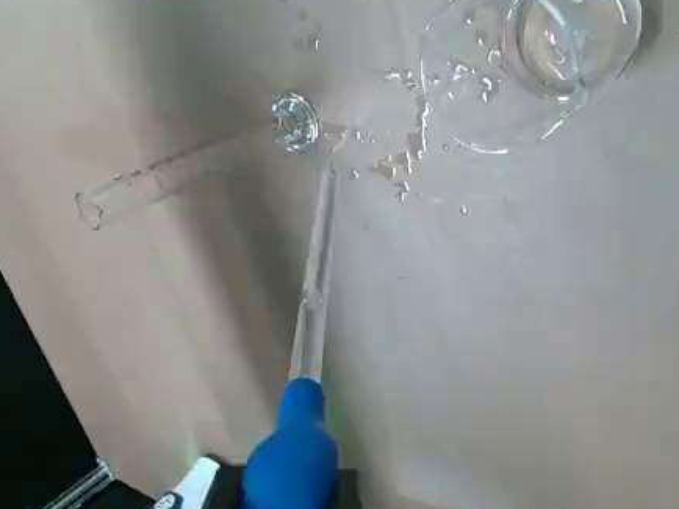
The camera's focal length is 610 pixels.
is pixel <72, 196> nearer to camera compared to pixel <628, 79>
Return JSON.
Answer:
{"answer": false}
Find which of pixel <521, 180> and pixel <221, 334> lies farther from the camera. Return JSON.
Answer:
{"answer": "pixel <221, 334>"}
Estimate the camera's range to pixel <71, 480>. (in mm) Return JSON.
Answer:
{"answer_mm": 1549}
